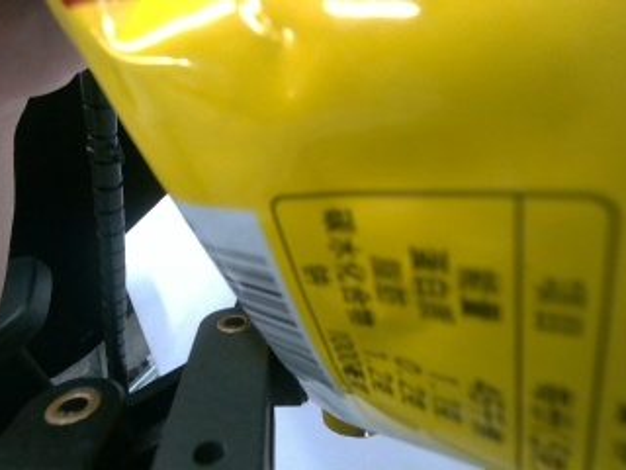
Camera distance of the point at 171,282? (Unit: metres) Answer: 0.347 m.
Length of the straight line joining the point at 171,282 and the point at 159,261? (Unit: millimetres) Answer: 36 mm.
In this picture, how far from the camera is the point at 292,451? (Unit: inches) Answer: 8.3 in.
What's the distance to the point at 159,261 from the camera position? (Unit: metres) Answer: 0.373 m.
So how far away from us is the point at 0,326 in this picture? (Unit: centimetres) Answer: 26.7 cm.
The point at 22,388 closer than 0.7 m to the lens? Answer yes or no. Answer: Yes.
